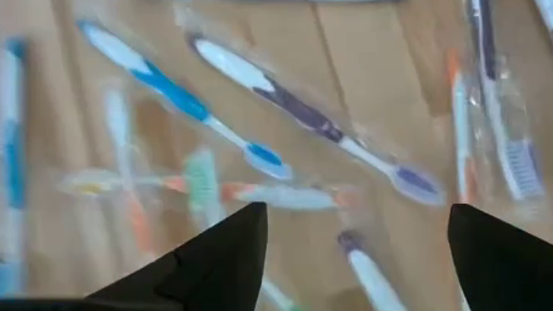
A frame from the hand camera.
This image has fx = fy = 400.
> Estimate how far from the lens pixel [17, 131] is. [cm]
29.7 centimeters or so.
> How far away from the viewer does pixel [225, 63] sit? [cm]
Somewhere near 25.7 centimeters.
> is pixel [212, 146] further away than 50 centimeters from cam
no
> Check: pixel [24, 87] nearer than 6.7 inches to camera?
no
